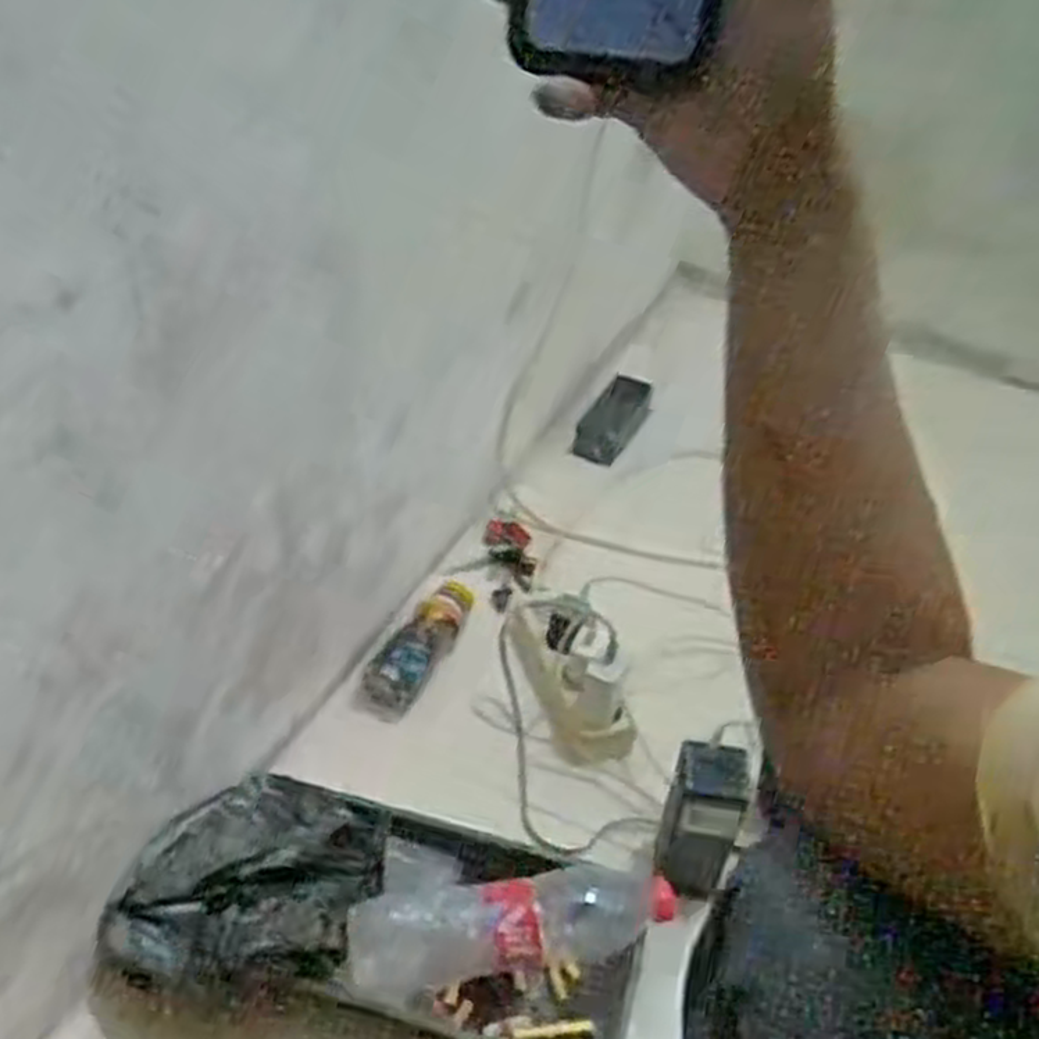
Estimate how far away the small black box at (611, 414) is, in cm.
133.6
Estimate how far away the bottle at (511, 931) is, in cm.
75.8
